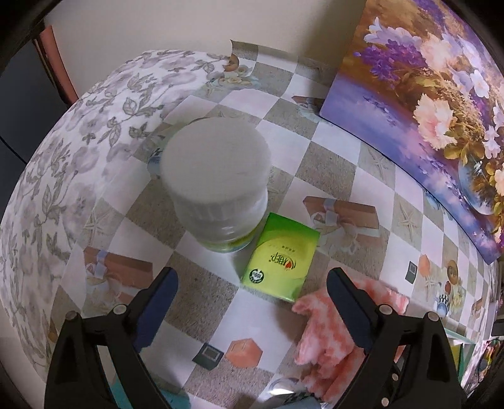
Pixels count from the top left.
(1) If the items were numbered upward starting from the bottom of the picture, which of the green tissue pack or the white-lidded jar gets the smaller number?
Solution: The green tissue pack
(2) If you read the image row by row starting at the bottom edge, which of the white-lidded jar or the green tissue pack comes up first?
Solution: The green tissue pack
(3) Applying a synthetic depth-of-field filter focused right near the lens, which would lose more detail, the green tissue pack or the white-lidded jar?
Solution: The green tissue pack
